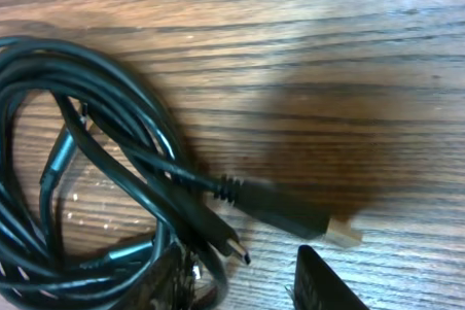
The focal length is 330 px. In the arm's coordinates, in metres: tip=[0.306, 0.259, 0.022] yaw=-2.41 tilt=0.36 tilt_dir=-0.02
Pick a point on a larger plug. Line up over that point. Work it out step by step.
Larger plug: pixel (294, 219)
Where the gripper would land: (268, 223)
Gap right in the picture ~ 0.009 m
Gap up in the picture ~ 0.003 m
Picture right, in the arm's axes = (cos(yaw), sin(yaw)) = (cos(-2.41), sin(-2.41)) = (-0.744, -0.668)
Picture up, in the arm's axes = (-sin(yaw), cos(yaw)) = (0.668, -0.744)
Move = gap right * picture right + gap up * picture up = 0.009 * (-0.744, -0.668) + 0.003 * (0.668, -0.744) = (-0.005, -0.008) m
Target = tip + move = (0.306, 0.259) + (-0.005, -0.008) = (0.301, 0.251) m
Distance to move = sqrt((-0.005)**2 + (-0.008)**2) = 0.009 m
Lined up before moving (within 0.02 m)? 0.009 < 0.02, so yes
